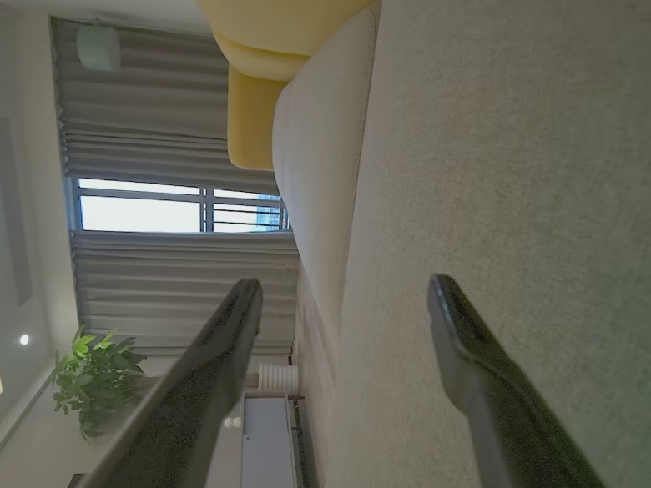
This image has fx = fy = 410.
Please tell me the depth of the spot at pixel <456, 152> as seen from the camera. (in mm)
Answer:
213 millimetres
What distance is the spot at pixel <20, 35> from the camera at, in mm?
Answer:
3083 millimetres
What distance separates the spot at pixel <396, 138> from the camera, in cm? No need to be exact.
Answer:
31 centimetres
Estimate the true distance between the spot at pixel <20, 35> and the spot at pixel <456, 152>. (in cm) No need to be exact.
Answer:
399 centimetres
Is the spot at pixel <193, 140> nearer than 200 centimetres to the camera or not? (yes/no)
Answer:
no
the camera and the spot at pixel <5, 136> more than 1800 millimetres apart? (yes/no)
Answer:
yes
